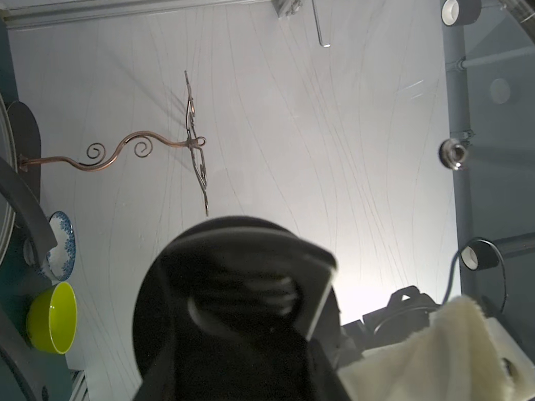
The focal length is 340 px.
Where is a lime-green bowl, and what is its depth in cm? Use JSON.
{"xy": [50, 323], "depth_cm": 56.3}
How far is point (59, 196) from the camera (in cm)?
70.8
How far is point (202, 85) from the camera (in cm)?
73.8
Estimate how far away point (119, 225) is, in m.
0.732
